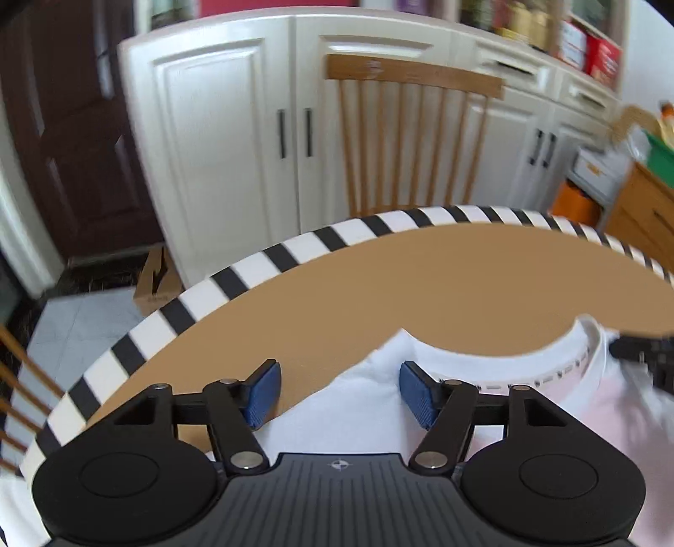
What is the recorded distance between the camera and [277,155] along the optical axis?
77.8 centimetres

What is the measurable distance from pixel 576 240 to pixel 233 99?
0.768 metres

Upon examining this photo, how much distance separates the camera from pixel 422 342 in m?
0.193

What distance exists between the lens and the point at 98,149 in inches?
38.22

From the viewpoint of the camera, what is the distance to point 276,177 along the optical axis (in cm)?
82.5

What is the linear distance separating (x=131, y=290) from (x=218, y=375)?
1363 millimetres

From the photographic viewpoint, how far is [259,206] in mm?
881

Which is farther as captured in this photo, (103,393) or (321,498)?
(103,393)

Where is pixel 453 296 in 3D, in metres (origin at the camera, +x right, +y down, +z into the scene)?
(0.082, 0.003, 0.221)

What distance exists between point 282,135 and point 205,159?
21.8 centimetres

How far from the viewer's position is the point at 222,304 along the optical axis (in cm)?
20.9

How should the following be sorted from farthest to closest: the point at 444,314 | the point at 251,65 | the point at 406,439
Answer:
the point at 251,65 > the point at 444,314 > the point at 406,439

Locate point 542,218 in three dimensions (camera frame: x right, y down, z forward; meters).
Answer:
(0.240, -0.089, 0.314)

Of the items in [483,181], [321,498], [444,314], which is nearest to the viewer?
[321,498]

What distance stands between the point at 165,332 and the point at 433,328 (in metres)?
0.180

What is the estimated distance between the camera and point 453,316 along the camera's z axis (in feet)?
0.683

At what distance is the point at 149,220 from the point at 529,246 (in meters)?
1.523

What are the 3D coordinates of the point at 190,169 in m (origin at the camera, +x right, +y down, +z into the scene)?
(-0.412, -0.338, 0.748)

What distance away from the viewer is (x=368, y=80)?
0.599m

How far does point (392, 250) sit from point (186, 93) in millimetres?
711

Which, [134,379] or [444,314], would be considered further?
[444,314]

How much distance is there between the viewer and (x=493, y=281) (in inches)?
9.22

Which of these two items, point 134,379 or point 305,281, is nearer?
point 134,379
